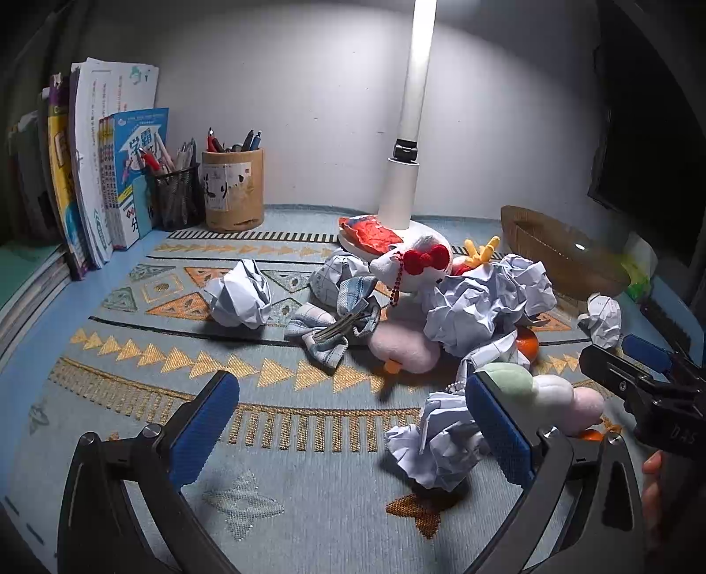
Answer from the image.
Depth of the spot at (329, 393) from the viewer? (in cm) Answer: 17.5
Would you say the spot at (289, 133) lies more than 20 cm from where the camera is? Answer: Yes
Estimate the camera's range to the spot at (403, 152). (in cm) Answer: 32.8
camera distance: the spot at (144, 315) less than the spot at (204, 104)? Answer: Yes
Compare the spot at (396, 514) with the spot at (260, 294): which one is closer to the camera? Answer: spot at (396, 514)
What is the direct line distance between the spot at (329, 393) and the spot at (260, 294)? (in cm) Answer: 8.9
